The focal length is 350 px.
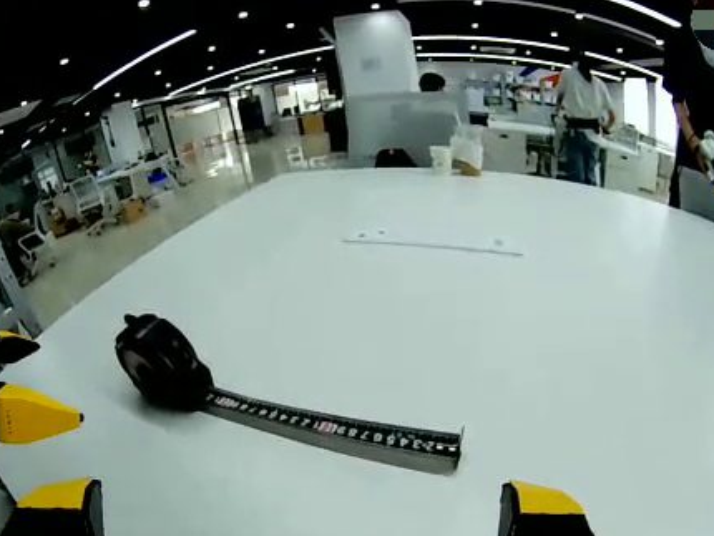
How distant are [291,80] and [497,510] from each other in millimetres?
5711

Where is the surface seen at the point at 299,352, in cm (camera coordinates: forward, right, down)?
(34.4, -5.7, 8.5)

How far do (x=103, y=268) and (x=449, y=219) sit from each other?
309.5 centimetres

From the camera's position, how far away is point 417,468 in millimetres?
219

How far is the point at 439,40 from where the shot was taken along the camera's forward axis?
4952mm

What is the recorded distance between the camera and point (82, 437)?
0.24m

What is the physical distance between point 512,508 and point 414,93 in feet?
4.15

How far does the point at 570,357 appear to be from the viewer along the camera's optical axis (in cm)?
30.3

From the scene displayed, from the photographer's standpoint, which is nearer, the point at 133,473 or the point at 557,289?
the point at 133,473

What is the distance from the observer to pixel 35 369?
13.47 inches

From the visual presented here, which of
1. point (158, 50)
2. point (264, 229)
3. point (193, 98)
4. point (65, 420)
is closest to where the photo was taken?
point (65, 420)

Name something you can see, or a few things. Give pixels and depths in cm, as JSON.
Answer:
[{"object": "blade", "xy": [339, 428], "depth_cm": 24.7}]

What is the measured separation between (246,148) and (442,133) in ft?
13.96

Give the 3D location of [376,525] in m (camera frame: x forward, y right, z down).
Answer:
(0.182, 0.019, 0.163)

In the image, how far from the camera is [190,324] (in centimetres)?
40.5

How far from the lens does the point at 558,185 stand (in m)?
0.85

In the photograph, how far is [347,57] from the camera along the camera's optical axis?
14.820ft

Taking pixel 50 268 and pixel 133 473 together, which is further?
pixel 50 268
